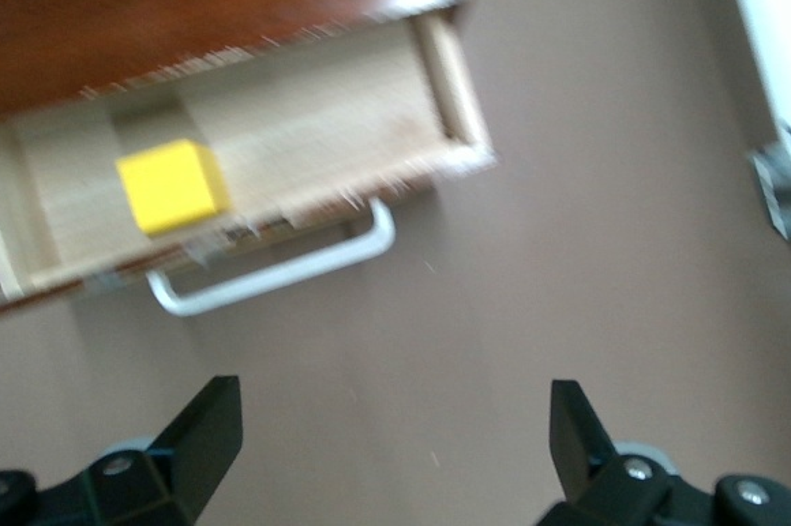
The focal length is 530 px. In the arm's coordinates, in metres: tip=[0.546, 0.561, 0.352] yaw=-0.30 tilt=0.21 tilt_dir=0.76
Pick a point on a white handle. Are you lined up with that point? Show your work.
White handle: pixel (357, 250)
Going straight down, the gripper lands at: (382, 287)
Error right in the picture ≈ -0.020 m
Error up in the picture ≈ 0.040 m
Picture right, in the arm's axes = (cos(yaw), sin(yaw)) = (cos(-0.30), sin(-0.30)) = (0.955, -0.296)
Picture up, in the arm's axes = (-sin(yaw), cos(yaw)) = (0.296, 0.955)
Move = error right × picture right + error up × picture up = -0.020 × (0.955, -0.296) + 0.040 × (0.296, 0.955) = (-0.007, 0.044) m
Goal = tip + move = (0.546, 0.561) + (-0.007, 0.044) = (0.539, 0.605) m
Distance to move = √((-0.007)² + 0.044²) = 0.045 m
Lined up (within 0.02 m)? 0.045 ≥ 0.02, so no
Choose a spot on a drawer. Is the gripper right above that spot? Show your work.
Drawer: pixel (325, 124)
Going straight down, the gripper lands at: (382, 287)
Error right in the picture ≈ -0.045 m
Error up in the picture ≈ 0.134 m
Picture right, in the arm's axes = (cos(yaw), sin(yaw)) = (cos(-0.30), sin(-0.30)) = (0.955, -0.296)
Picture up, in the arm's axes = (-sin(yaw), cos(yaw)) = (0.296, 0.955)
Move = error right × picture right + error up × picture up = -0.045 × (0.955, -0.296) + 0.134 × (0.296, 0.955) = (-0.003, 0.141) m
Goal = tip + move = (0.546, 0.561) + (-0.003, 0.141) = (0.543, 0.702) m
Distance to move = √((-0.003)² + 0.141²) = 0.141 m
Lined up (within 0.02 m)? 0.141 ≥ 0.02, so no
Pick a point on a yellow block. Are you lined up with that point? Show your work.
Yellow block: pixel (173, 181)
Going straight down, the gripper lands at: (382, 287)
Error right in the picture ≈ -0.135 m
Error up in the picture ≈ 0.085 m
Picture right, in the arm's axes = (cos(yaw), sin(yaw)) = (cos(-0.30), sin(-0.30)) = (0.955, -0.296)
Picture up, in the arm's axes = (-sin(yaw), cos(yaw)) = (0.296, 0.955)
Move = error right × picture right + error up × picture up = -0.135 × (0.955, -0.296) + 0.085 × (0.296, 0.955) = (-0.104, 0.121) m
Goal = tip + move = (0.546, 0.561) + (-0.104, 0.121) = (0.442, 0.682) m
Distance to move = √((-0.104)² + 0.121²) = 0.160 m
Lined up (within 0.02 m)? 0.160 ≥ 0.02, so no
